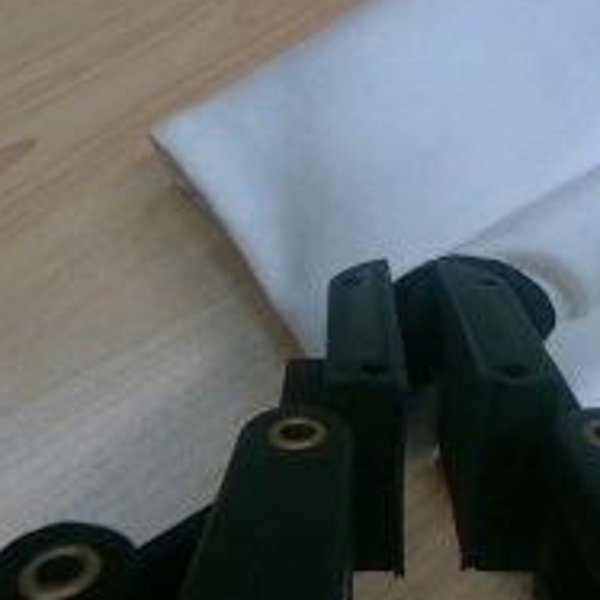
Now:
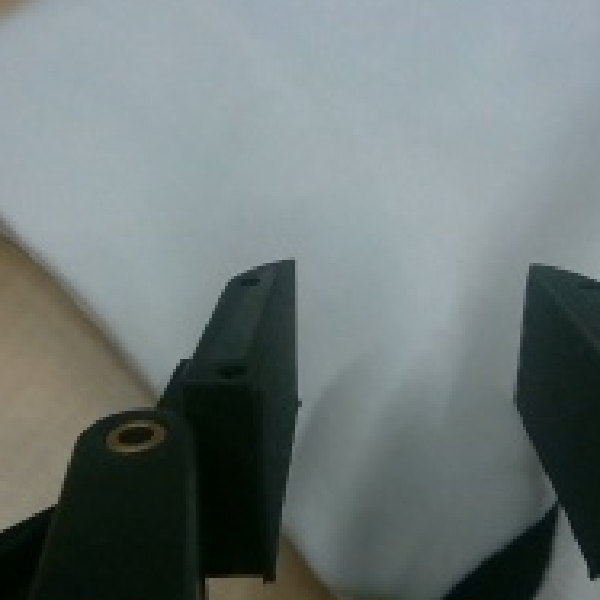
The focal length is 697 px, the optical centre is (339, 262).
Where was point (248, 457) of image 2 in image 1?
on the gripper
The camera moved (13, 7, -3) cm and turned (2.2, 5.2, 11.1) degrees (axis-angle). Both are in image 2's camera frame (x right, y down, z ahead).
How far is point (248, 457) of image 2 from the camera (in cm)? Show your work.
In image 1: it moves with the camera, so can't triangulate
Depth by eye ≈ 7.1 cm
